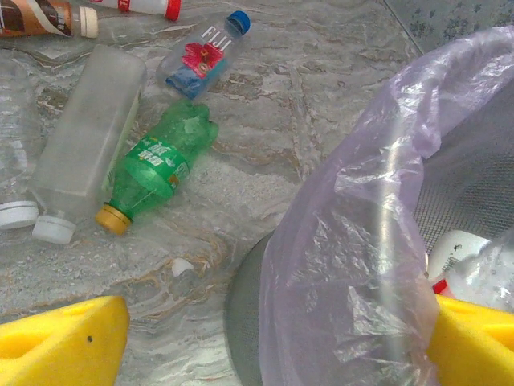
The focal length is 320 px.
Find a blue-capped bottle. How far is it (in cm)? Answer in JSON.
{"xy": [201, 58], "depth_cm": 36.7}
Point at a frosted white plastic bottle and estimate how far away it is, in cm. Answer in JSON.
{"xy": [81, 153], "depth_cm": 28.5}
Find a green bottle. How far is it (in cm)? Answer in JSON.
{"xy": [157, 164], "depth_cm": 29.8}
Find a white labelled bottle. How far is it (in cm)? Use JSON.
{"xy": [20, 128], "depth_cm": 31.2}
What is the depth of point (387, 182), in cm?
8.7
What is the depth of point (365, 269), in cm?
7.8
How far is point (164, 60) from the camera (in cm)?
35.7
